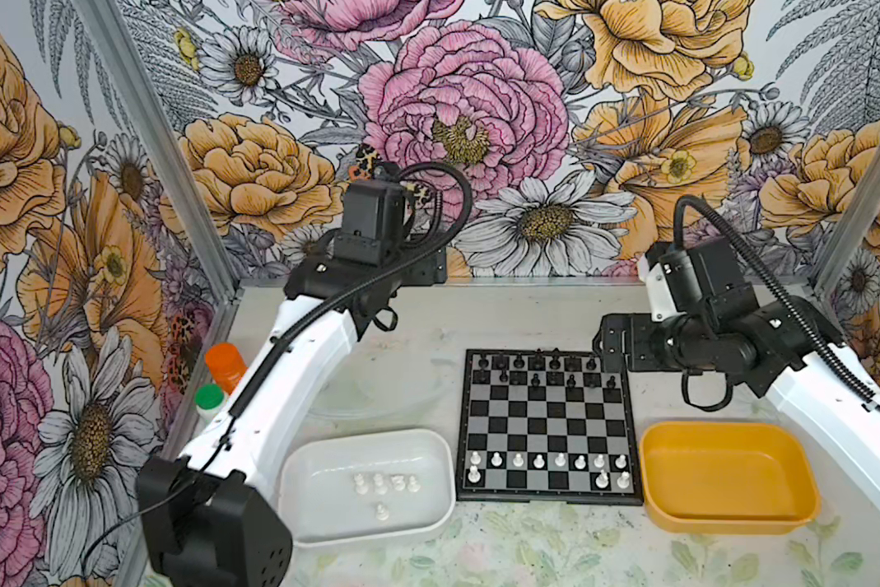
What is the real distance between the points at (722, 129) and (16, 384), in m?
1.062
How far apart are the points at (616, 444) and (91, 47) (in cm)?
96.0
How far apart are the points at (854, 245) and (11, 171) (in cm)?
132.6
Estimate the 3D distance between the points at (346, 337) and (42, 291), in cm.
48.0
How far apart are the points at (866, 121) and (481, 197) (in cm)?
65.6
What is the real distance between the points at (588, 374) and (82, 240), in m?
0.786
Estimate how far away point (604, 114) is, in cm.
102.2
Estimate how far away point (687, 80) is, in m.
0.983
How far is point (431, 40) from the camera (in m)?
0.933
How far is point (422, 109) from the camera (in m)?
1.011
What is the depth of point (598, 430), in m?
1.013
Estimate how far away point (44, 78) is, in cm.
78.4
